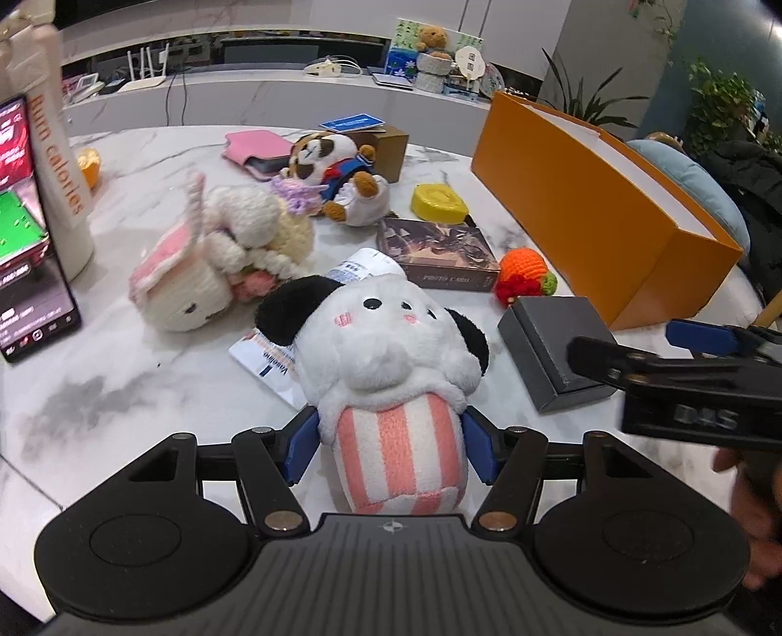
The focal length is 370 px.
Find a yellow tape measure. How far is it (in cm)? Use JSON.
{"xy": [440, 203], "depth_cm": 30.4}
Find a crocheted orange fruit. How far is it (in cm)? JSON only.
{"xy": [527, 272], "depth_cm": 23.6}
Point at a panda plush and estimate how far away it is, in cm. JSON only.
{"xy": [337, 176], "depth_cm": 26.4}
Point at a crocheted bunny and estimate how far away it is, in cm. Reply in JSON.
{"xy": [196, 274], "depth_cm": 16.2}
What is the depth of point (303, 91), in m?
1.11
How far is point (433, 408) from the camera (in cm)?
11.7
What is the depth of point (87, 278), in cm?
21.7
